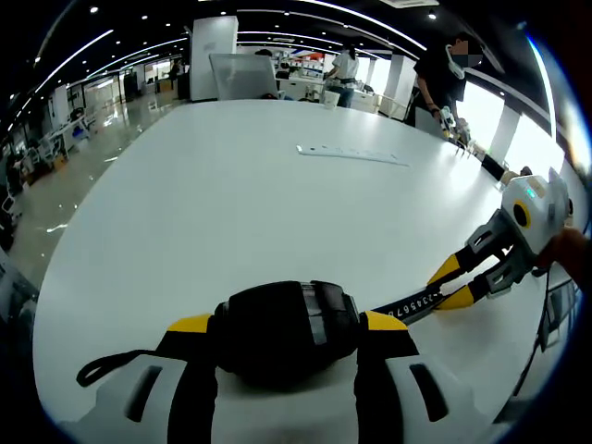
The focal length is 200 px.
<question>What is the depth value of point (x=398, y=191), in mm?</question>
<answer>roughly 339 mm</answer>
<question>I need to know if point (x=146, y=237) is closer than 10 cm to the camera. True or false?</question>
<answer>false</answer>
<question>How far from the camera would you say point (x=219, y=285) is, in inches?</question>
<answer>roughly 7.0 in</answer>
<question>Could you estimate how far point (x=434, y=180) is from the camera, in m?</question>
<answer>roughly 0.423 m</answer>
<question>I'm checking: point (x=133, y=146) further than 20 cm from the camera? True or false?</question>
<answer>true</answer>
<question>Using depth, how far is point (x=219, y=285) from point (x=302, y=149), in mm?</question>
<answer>roughly 329 mm</answer>
